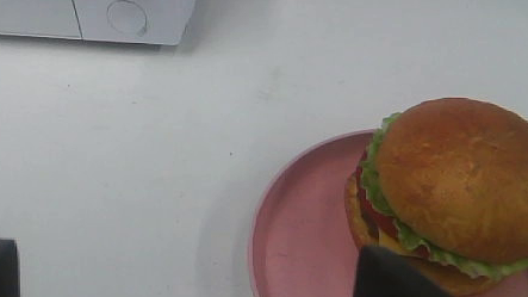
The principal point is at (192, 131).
1. Give the position of the round button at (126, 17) in the camera frame (x right, y down, z forward), in cm.
-5.7, -9.8, 52.0
2. Taking the camera as the origin, where is the burger? Express it as x, y, z in cm along x right, y down, z forward.
14.0, 2.9, 31.7
